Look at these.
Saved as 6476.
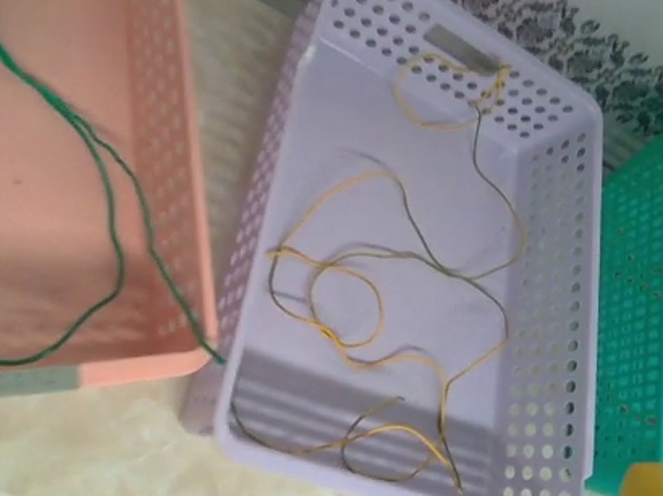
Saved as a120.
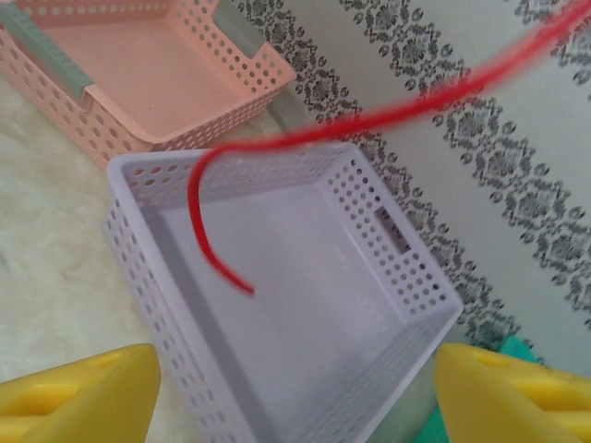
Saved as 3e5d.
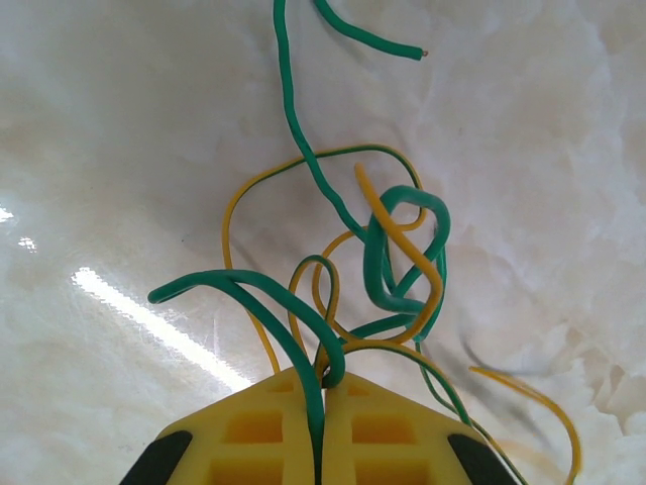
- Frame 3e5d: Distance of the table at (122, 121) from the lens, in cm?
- 10.2 cm
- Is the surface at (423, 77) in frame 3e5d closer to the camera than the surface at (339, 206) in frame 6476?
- yes
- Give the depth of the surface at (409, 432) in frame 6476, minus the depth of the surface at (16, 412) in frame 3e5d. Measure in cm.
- 31.9 cm
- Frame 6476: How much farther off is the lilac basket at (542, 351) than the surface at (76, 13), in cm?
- 7.9 cm
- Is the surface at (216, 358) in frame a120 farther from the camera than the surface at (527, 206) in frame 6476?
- no
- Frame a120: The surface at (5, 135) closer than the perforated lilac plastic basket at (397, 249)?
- yes
